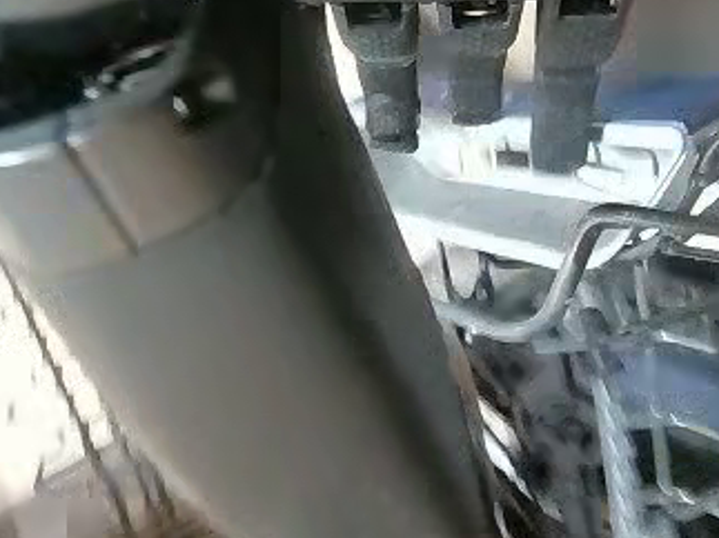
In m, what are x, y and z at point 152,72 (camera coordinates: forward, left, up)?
(0.052, 0.015, 0.015)

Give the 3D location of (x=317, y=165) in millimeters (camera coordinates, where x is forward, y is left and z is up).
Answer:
(64, 4, 10)

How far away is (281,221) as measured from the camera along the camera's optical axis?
0.06m

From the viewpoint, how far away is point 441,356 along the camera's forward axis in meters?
0.08

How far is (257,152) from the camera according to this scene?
0.06 meters

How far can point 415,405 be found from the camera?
0.260 feet

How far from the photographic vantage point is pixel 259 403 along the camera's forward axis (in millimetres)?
69

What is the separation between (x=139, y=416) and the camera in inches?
2.80

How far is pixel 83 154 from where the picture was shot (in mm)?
53

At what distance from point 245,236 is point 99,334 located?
17 mm

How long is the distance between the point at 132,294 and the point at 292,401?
0.02 metres

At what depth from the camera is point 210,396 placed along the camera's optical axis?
0.07 metres

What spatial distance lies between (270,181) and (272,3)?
0.050 ft

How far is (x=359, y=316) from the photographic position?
70mm

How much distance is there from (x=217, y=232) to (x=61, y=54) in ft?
0.06

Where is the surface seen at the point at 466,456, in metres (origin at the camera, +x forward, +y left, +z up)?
(0.092, -0.015, -0.026)

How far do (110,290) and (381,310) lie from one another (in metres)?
0.03

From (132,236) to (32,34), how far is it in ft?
0.06
